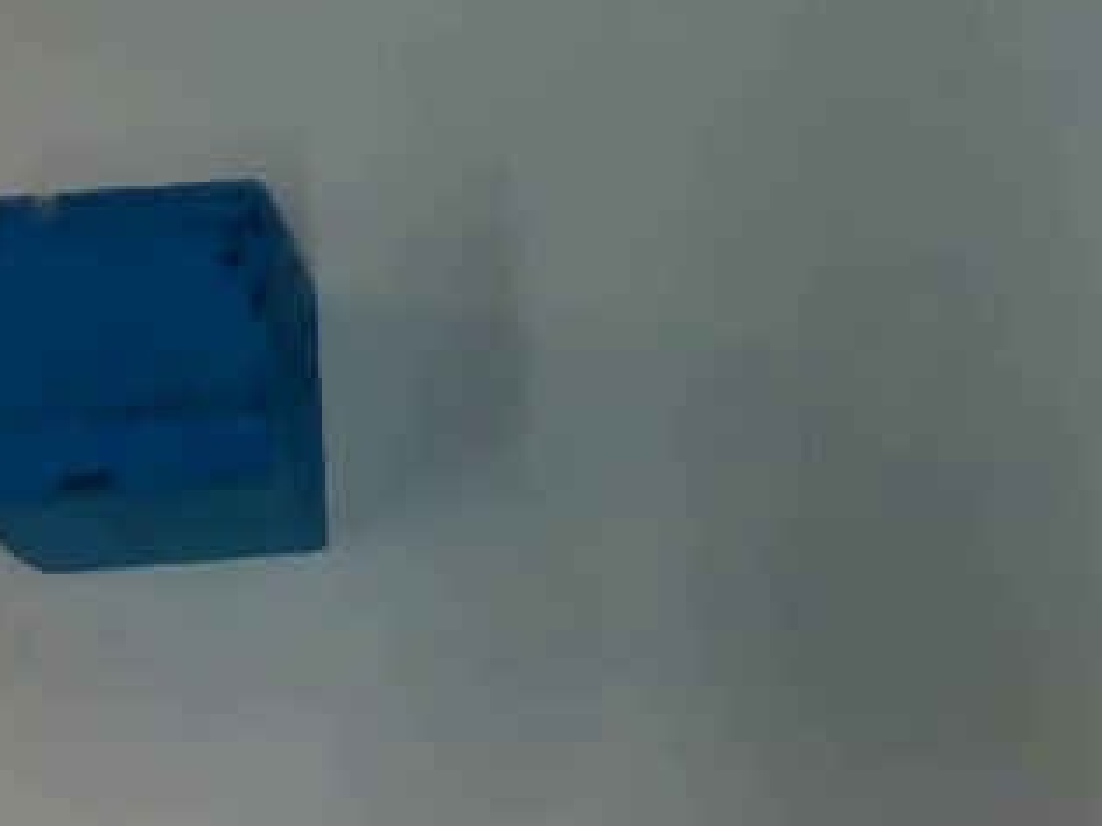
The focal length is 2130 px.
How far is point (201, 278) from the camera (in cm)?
33.2
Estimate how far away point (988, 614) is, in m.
0.365
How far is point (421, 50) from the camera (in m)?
0.399
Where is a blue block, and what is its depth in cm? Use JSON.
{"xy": [134, 397], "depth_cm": 32.7}
